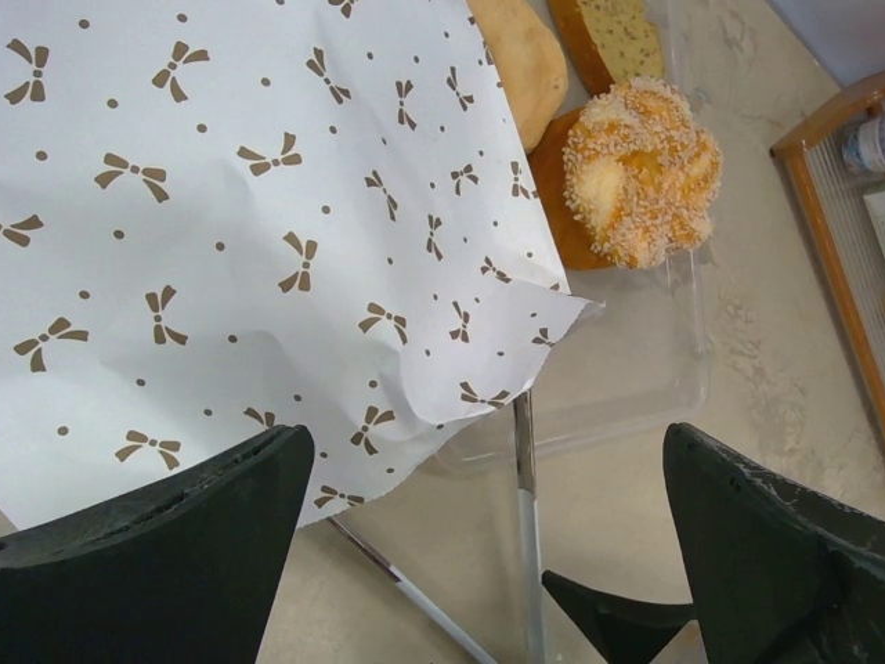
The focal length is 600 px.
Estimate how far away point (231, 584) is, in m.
0.11
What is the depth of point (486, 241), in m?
0.26
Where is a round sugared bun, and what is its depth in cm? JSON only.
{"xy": [639, 166], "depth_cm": 36.7}
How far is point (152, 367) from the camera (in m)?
0.18
